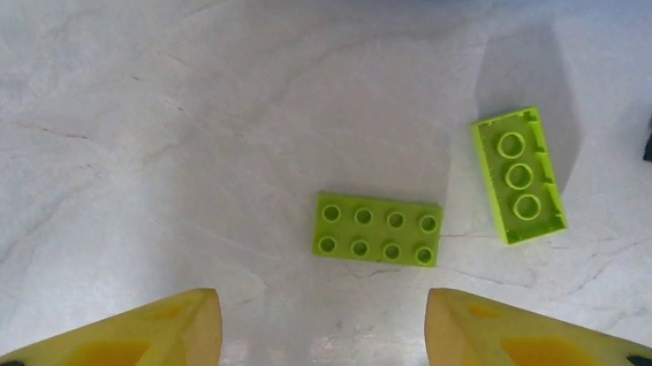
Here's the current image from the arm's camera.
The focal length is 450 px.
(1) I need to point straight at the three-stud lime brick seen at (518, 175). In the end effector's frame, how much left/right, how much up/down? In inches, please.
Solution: Right by 3.9 in and down by 1.6 in
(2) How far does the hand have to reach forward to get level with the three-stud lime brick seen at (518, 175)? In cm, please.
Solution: Around 12.5 cm
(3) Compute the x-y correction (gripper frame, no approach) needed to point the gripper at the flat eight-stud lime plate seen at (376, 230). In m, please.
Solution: Right by 0.028 m and down by 0.065 m
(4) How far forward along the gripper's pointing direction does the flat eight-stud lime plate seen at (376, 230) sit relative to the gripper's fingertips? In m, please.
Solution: Around 0.115 m
